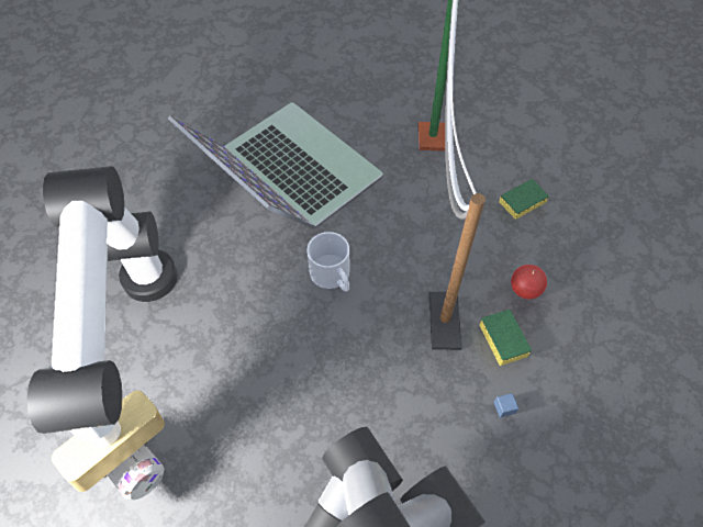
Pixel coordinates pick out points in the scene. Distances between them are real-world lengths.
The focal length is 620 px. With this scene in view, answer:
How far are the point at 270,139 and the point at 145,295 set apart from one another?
0.475m

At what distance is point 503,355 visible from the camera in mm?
1146

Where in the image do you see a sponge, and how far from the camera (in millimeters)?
[523,199], 1344 millimeters

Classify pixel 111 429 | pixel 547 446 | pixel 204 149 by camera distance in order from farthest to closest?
pixel 204 149
pixel 547 446
pixel 111 429

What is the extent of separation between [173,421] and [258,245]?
396mm

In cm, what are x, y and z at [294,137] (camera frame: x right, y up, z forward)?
(-13.2, 29.4, 145.8)

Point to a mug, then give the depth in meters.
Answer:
[328,255], 1.294 meters

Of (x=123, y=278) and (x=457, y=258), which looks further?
(x=123, y=278)

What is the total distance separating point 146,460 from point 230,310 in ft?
1.156

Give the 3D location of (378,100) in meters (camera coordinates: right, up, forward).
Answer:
(0.066, 0.403, 1.539)

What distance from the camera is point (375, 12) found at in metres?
1.720

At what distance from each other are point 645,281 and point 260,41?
1118 mm

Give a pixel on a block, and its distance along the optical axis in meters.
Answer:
[505, 405], 1.096 meters

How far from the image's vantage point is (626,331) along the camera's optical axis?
1205 millimetres

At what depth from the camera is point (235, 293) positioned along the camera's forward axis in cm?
125.1

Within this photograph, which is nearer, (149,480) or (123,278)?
(149,480)

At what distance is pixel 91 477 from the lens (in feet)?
2.920

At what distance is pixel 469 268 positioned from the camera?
4.203 ft

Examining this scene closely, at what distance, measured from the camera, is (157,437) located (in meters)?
1.098

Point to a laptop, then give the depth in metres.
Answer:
(292, 165), 1.412 metres

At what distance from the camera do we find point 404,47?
1.643 meters
